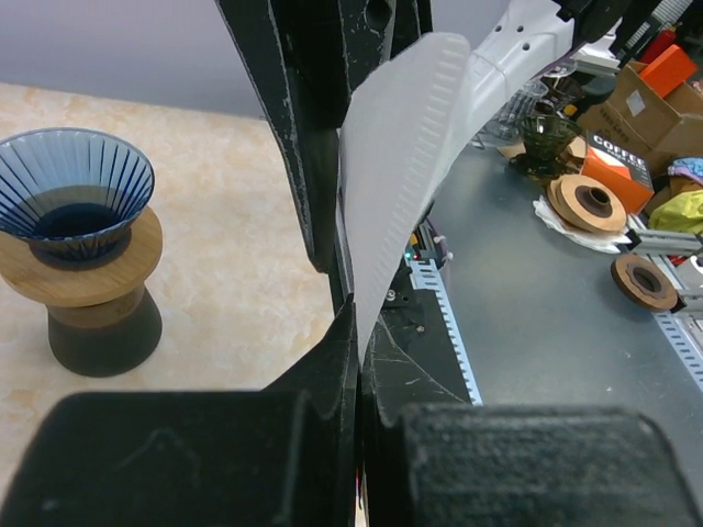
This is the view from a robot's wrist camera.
> Which is at a greater distance from the camera, point (36, 145) or point (132, 115)?
Point (132, 115), it's more distant.
> Point (7, 191) — depth?
Somewhere near 10.1 inches.
> Depth comparison between point (536, 112) and point (220, 300): which is farther?
Point (536, 112) is further away.
